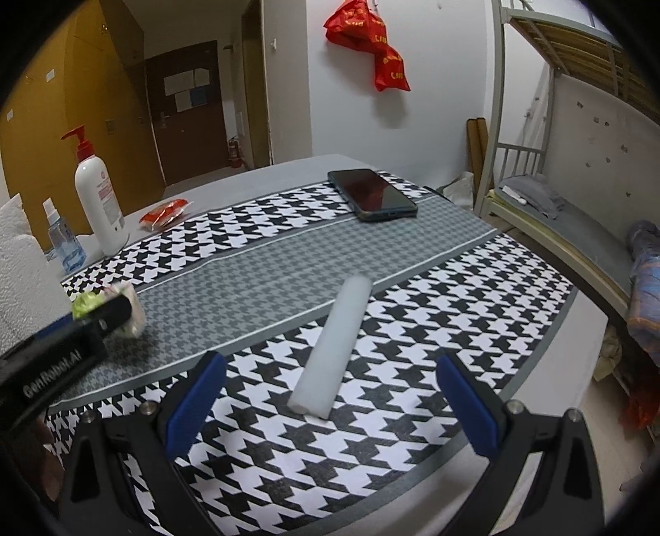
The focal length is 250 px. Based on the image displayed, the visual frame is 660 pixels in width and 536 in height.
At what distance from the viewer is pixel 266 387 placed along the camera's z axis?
5.46 inches

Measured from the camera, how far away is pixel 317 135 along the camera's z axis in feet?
3.852

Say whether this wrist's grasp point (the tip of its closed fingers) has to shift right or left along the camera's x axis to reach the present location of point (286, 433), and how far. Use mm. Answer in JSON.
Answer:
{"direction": "left", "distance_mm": 25}

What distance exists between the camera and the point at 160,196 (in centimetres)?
254.0

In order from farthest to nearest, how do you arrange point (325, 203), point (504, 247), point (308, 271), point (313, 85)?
point (313, 85) > point (325, 203) > point (504, 247) > point (308, 271)

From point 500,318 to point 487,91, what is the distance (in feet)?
7.851

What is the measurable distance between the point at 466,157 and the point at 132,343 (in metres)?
2.363

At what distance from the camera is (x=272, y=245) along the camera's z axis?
252mm

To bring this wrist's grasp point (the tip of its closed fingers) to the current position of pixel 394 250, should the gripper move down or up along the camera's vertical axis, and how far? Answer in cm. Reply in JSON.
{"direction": "up", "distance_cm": 6.6}

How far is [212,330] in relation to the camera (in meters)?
0.172

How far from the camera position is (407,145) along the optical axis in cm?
145.1

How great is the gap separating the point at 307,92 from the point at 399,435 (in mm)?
1386

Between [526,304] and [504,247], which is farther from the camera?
[504,247]

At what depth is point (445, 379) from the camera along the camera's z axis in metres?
0.098

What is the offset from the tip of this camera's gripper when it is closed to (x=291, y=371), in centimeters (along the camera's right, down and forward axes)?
(-2.5, 1.9, 1.8)

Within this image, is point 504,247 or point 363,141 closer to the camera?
point 504,247

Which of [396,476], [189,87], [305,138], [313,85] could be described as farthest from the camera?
[189,87]

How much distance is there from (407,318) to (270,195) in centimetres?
27.8

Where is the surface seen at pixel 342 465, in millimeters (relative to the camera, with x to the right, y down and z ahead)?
(6, 94, 103)

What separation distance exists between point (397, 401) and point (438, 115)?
192.3 centimetres

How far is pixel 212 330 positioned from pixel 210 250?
11.2 centimetres

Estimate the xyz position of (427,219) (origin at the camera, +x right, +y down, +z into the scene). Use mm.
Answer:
(118, -75, 288)

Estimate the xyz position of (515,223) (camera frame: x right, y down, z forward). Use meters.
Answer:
(0.906, -0.280, 0.974)

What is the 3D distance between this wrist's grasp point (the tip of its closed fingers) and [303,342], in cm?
4.0

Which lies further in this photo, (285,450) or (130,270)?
(130,270)

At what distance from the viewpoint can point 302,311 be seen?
7.27 inches

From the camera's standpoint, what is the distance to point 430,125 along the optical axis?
1.420 m
